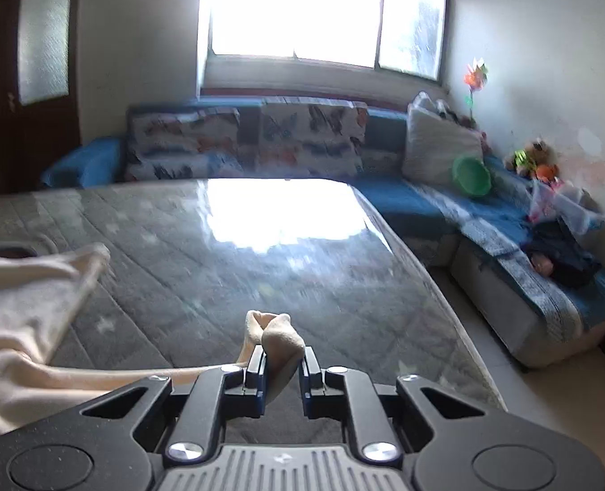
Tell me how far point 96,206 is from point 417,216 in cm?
136.7

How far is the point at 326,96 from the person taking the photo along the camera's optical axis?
2.383 m

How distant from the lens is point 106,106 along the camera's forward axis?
1.661 meters

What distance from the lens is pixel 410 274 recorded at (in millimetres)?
393

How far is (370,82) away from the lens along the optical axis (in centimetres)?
249.7

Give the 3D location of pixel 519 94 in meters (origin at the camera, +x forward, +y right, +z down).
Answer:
(1.790, 1.521, -1.089)

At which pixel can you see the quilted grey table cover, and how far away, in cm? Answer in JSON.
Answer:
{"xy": [193, 278], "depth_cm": 34.6}

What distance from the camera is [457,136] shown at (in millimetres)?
1893

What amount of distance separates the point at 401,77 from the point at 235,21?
144.1cm

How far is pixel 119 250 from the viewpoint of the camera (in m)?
0.379

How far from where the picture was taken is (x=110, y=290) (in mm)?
310

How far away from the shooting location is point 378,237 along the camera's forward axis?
1.539ft

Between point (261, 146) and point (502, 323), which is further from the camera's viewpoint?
point (261, 146)

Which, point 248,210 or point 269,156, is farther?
point 269,156

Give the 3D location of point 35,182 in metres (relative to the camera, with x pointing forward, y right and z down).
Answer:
(1.866, -1.966, -0.527)

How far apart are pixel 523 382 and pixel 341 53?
2645 mm

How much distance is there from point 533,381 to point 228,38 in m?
2.936

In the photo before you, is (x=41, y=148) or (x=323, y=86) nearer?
(x=41, y=148)
